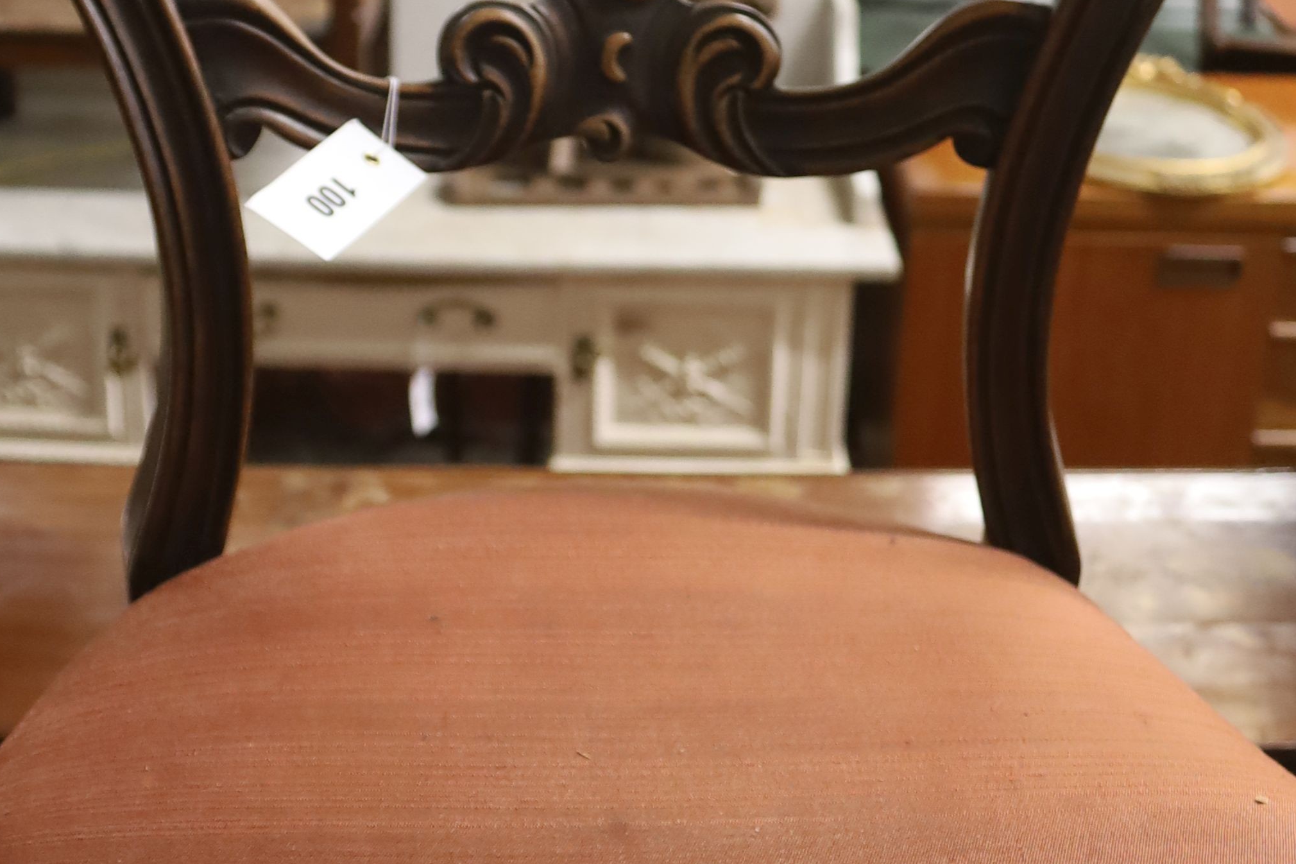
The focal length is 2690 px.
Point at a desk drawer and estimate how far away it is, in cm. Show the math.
Pixel: (405, 321)
Edges: (256, 319), (557, 324)
Span in pixels = √((557 - 256)² + (324 - 319)²) = 301 px
True span ≈ 34.1 cm
Depth = focal length · true span / span in pixels = 2690 · 34.1 / 301 = 304.7 cm
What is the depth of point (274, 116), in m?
1.584
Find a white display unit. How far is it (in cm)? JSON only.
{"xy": [400, 300], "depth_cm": 302.6}
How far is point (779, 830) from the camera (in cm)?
144.1
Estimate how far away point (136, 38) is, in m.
1.569
